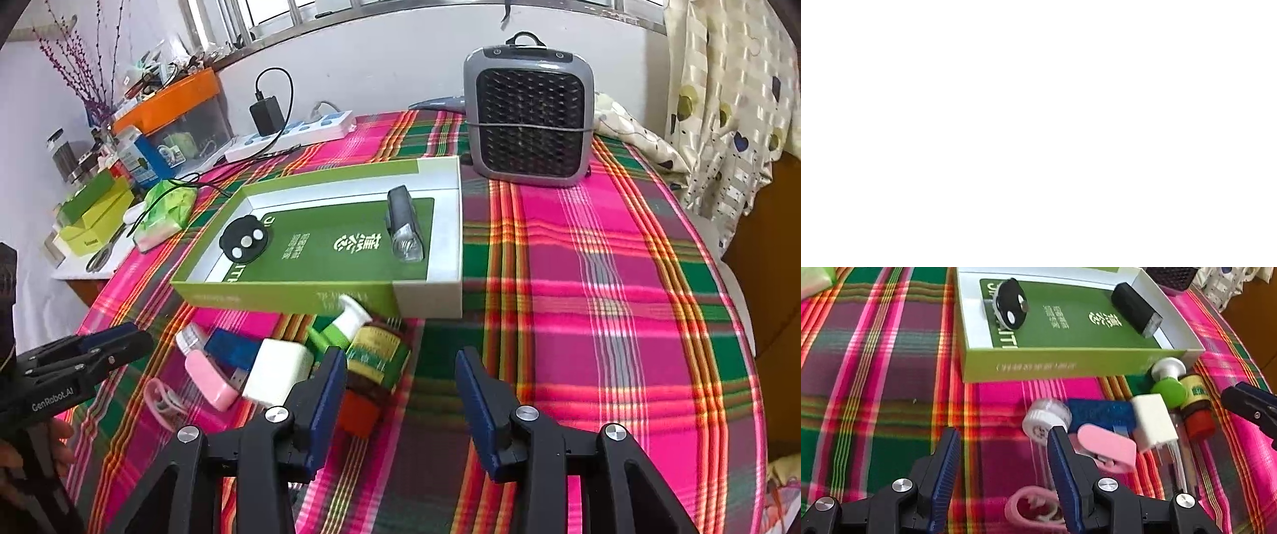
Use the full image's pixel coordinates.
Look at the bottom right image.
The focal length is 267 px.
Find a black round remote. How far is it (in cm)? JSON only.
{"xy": [1011, 305], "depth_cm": 21.5}
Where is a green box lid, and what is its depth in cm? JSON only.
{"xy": [1072, 367], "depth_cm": 19.0}
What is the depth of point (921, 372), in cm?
18.4
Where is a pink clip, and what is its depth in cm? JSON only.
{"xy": [1107, 448], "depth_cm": 14.5}
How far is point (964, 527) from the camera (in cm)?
12.4
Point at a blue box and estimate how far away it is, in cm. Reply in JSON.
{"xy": [1098, 413], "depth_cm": 17.0}
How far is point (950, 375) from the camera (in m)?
0.187
